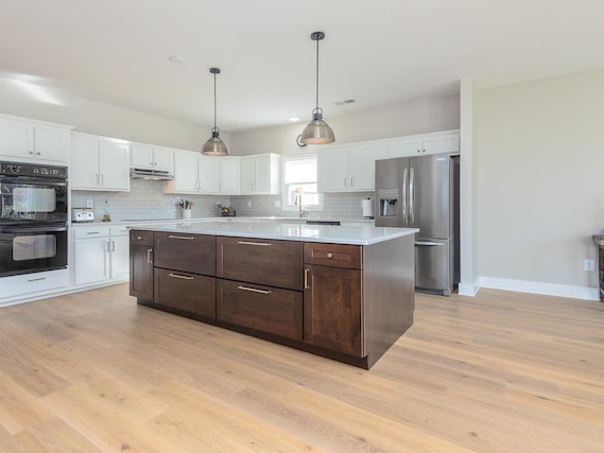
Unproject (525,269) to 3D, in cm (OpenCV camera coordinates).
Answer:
(274, 53, 448)

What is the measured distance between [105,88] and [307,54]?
8.85 ft

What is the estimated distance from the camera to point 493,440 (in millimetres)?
1634

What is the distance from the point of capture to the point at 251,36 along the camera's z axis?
124 inches

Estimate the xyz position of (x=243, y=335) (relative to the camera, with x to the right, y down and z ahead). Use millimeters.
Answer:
(-477, 891, 2914)

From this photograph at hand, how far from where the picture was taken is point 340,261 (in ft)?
7.73

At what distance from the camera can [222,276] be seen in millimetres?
3003

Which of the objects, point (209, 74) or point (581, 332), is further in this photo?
point (209, 74)

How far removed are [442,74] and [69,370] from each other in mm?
4488

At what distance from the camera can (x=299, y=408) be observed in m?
1.88

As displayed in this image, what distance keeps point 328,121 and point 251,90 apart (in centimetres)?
179

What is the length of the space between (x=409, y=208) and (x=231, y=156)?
12.3 feet

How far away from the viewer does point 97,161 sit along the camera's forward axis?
4740 millimetres

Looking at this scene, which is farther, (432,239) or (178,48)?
(432,239)

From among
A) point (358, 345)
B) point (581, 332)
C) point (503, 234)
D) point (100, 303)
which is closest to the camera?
point (358, 345)

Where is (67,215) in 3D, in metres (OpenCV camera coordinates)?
(-2.79, -0.13, 4.20)

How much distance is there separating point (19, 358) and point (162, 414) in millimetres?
1418

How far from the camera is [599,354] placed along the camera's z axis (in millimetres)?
2584

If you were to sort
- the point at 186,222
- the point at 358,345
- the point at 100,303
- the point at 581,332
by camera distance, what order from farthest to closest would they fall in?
the point at 186,222 → the point at 100,303 → the point at 581,332 → the point at 358,345

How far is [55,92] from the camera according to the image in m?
4.61

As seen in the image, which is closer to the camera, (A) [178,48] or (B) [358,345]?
(B) [358,345]

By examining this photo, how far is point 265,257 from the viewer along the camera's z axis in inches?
107

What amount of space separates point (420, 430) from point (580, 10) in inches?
128
